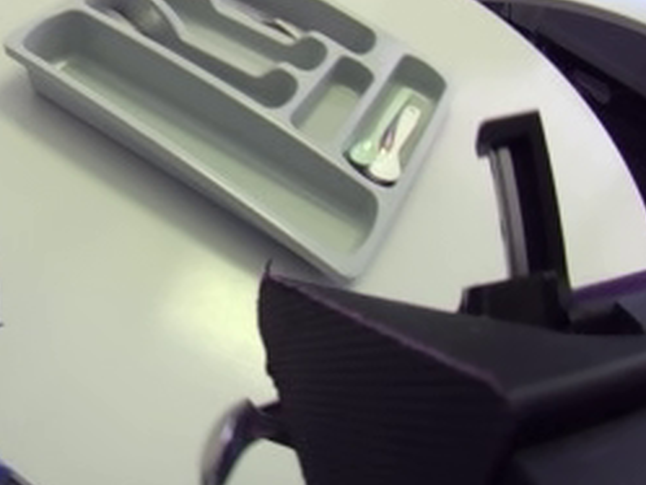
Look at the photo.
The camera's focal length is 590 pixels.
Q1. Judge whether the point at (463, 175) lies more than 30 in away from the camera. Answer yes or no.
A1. no

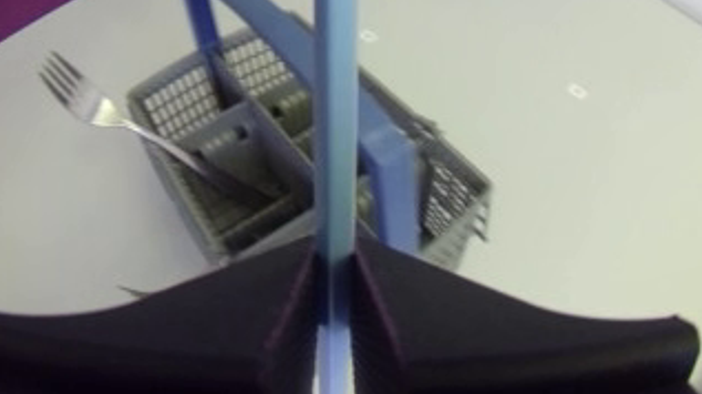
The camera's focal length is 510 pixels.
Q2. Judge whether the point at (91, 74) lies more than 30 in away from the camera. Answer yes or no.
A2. no

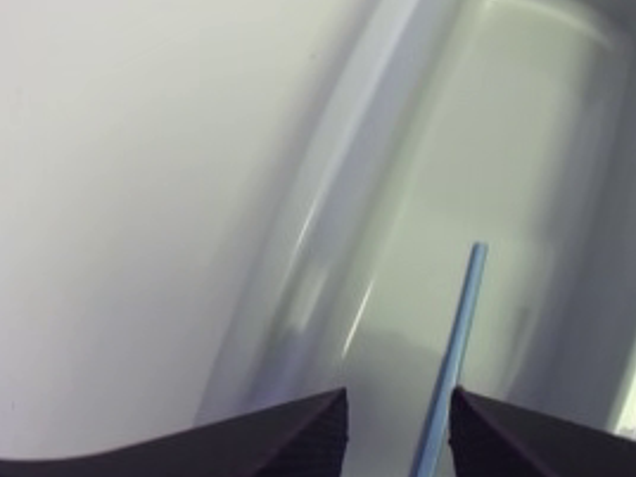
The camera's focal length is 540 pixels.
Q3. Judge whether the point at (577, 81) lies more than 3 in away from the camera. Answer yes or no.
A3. yes

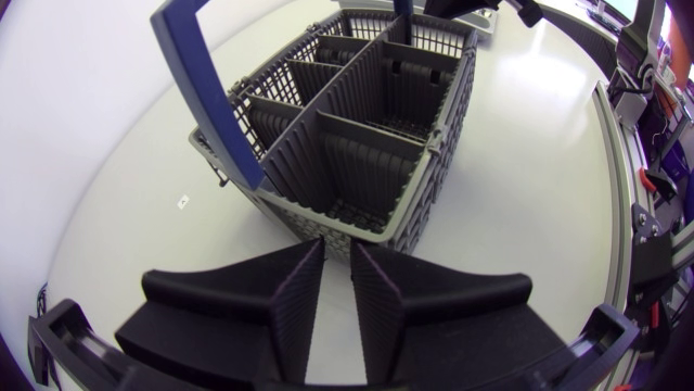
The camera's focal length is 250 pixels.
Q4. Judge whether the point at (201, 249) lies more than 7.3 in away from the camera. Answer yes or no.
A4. yes

